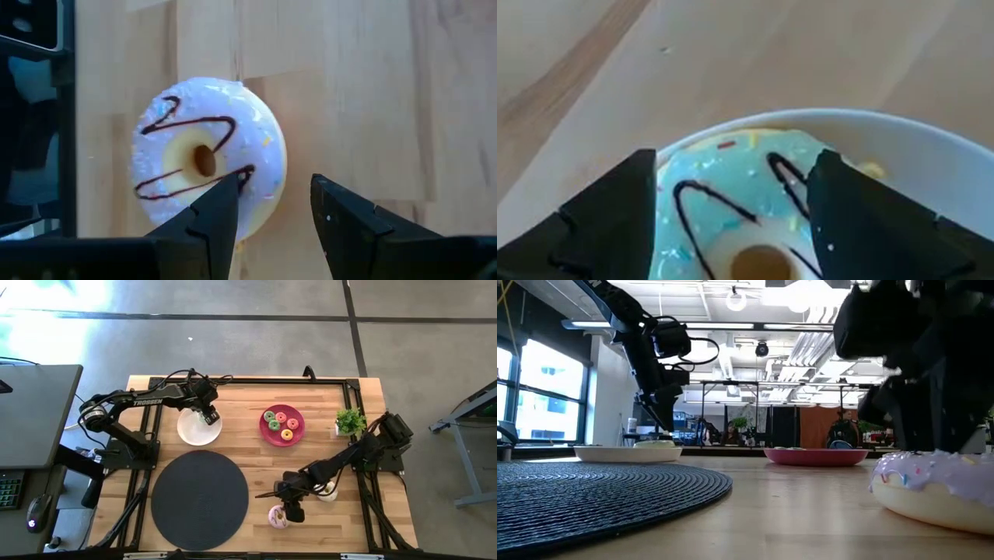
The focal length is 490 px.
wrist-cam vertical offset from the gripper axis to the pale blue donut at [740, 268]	19 mm down
